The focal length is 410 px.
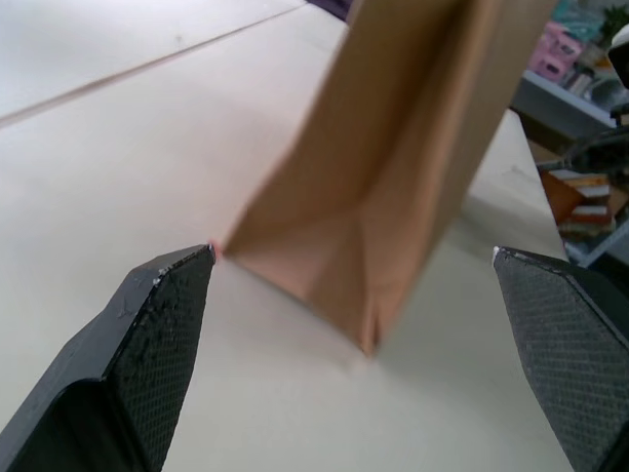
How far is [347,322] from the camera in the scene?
20.3cm

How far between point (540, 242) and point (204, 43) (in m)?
0.350

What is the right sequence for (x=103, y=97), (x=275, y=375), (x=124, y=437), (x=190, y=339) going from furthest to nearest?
(x=103, y=97) → (x=275, y=375) → (x=190, y=339) → (x=124, y=437)

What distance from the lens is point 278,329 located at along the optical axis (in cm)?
18.4

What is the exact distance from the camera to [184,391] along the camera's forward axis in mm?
80

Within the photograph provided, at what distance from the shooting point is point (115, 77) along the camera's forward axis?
266 millimetres

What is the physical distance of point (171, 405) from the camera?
0.074 metres

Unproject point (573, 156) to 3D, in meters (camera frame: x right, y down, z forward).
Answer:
(0.251, -0.078, 0.390)

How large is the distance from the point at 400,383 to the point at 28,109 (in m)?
0.240

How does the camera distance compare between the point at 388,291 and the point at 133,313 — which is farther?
the point at 388,291

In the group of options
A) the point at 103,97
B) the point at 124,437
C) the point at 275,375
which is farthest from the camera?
the point at 103,97

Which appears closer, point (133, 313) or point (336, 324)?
point (133, 313)

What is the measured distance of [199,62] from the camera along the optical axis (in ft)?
1.084

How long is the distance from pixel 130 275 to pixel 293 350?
0.118 m

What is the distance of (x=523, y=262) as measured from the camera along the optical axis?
0.289 feet

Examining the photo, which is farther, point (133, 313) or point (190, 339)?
point (190, 339)

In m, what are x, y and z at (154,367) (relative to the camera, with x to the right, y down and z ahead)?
(-0.027, 0.022, 0.067)

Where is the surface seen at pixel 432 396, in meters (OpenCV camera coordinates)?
(0.056, 0.077, 0.192)

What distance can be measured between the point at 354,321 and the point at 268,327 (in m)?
0.047

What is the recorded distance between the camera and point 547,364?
0.254 ft

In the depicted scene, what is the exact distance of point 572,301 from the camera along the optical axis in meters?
0.072

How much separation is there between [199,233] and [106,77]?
14.4cm
